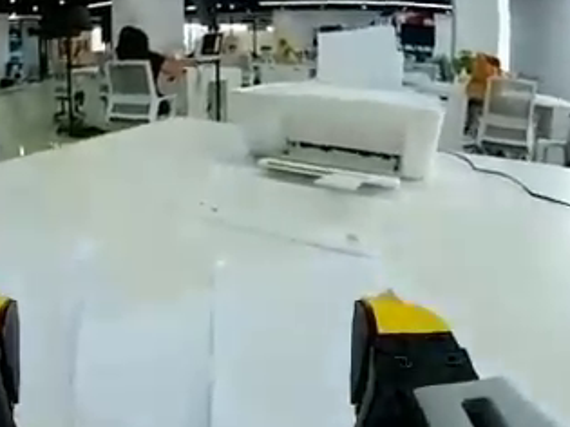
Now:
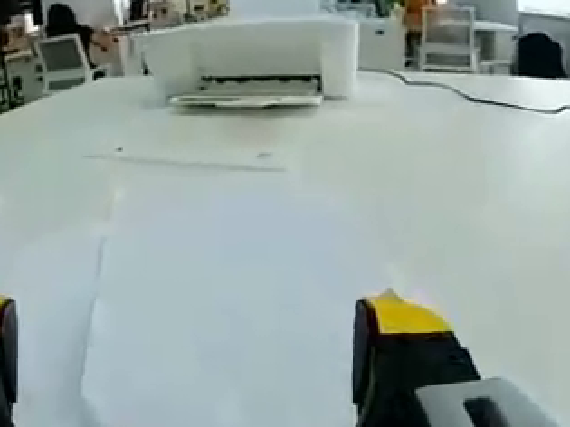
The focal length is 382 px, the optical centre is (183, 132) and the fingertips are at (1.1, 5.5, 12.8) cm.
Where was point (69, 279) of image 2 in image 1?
[178, 345]
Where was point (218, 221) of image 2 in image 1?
[316, 304]
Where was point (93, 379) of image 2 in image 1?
out of view
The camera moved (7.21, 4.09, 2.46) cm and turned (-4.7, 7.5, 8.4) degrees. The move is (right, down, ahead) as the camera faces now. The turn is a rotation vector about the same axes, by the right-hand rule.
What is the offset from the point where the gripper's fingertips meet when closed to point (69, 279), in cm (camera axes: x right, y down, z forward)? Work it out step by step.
In image 1: (178, 345)
Lens distortion: too large to triangulate
Depth by eye ≈ 25.9 cm
Right of the camera ≈ -8.5 cm
Down from the camera ≈ 10.9 cm
Offset = (right, down, depth) − fingertips = (-8.5, 10.9, 25.9) − (1.1, 5.5, 12.8) = (-9.6, 5.4, 13.1) cm
Between the fingers? no
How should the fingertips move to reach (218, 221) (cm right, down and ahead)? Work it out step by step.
In image 1: (316, 304)
Lens distortion: too large to triangulate
Depth by eye ≈ 31.7 cm
Right of the camera ≈ 2.9 cm
Down from the camera ≈ 7.6 cm
Offset = (right, down, depth) − fingertips = (2.9, 7.6, 31.7) − (1.1, 5.5, 12.8) = (1.8, 2.1, 18.9) cm
Between the fingers? no
